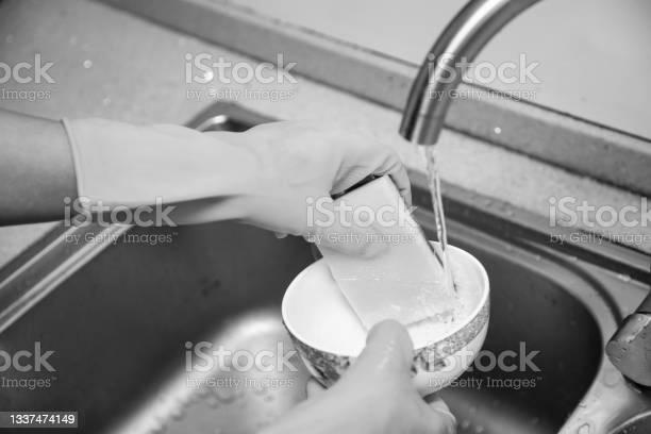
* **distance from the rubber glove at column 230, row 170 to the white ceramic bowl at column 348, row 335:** 143 mm
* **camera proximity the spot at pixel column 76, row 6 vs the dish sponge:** the dish sponge
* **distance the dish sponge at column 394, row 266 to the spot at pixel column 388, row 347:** 78 mm
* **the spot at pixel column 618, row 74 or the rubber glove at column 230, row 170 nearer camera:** the rubber glove at column 230, row 170
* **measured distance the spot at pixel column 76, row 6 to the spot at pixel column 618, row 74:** 562 mm
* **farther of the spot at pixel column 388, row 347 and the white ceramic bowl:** the white ceramic bowl
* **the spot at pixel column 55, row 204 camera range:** 746 mm
